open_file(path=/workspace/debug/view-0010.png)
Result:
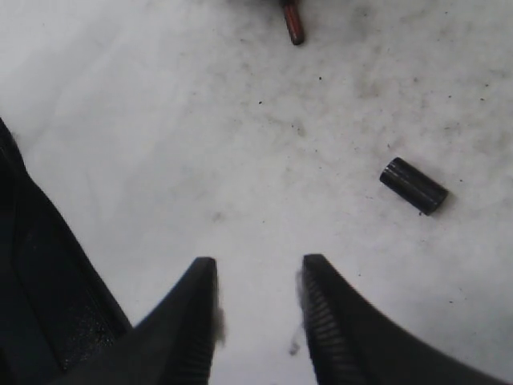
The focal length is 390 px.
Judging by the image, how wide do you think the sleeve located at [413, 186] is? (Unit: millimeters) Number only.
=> 17
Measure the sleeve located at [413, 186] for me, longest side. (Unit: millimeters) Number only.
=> 36
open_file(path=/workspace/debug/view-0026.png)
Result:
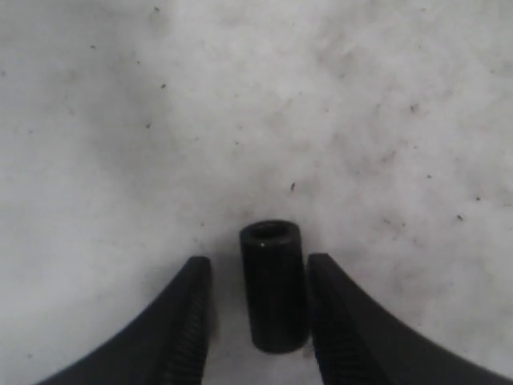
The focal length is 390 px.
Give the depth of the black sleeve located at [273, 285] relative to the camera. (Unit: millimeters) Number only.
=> 109
